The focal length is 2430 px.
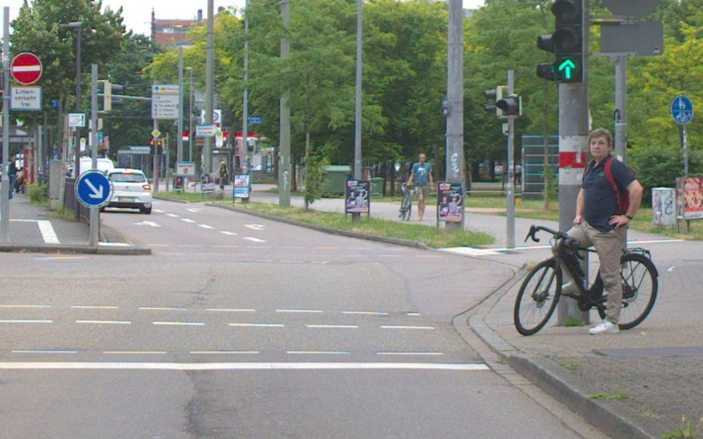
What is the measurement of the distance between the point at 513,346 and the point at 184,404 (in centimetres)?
538

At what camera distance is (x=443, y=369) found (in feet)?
55.5

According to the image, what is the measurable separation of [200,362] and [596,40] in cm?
5986

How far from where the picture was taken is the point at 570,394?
15335 mm

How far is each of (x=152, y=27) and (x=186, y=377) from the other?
44.3 meters

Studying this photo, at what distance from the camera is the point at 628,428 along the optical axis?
13194 millimetres

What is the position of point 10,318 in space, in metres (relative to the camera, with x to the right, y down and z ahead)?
(-3.06, 0.88, 21.69)

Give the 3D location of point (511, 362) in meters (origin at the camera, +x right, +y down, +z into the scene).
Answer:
(1.16, 1.03, 17.72)

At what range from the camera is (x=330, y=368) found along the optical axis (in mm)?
16877

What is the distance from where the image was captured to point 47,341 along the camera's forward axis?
19126 mm

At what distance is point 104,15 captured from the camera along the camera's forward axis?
2333 inches

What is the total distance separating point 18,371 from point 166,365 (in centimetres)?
116

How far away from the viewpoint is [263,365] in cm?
1726

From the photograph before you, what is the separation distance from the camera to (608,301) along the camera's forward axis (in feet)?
71.3

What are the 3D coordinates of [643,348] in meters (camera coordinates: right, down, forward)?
(2.21, 0.98, 18.56)

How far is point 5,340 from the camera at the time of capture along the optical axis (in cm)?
1913
